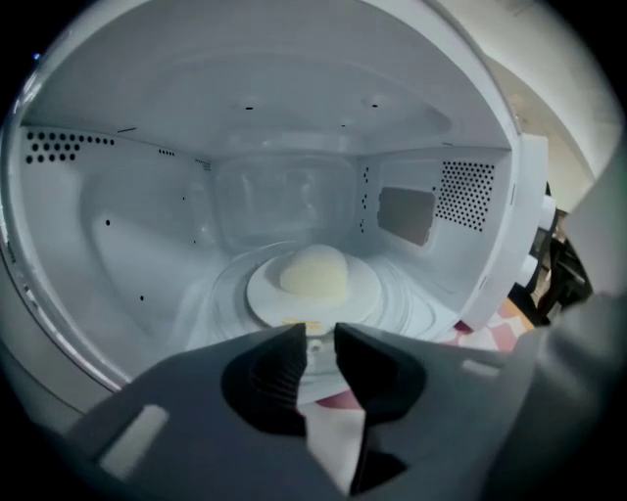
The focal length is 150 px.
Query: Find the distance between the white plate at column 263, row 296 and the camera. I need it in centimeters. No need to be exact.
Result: Estimated at 17 cm.
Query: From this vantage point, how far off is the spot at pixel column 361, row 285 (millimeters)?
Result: The camera is 178 mm from the spot at pixel column 361, row 285.
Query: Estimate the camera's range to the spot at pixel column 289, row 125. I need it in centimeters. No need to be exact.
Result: About 16 cm.
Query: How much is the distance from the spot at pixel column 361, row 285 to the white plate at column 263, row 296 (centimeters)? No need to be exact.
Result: The distance is about 12 cm.
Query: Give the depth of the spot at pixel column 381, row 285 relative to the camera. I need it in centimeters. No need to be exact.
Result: Roughly 18 cm.
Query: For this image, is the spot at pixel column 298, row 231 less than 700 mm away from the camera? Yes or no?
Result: yes
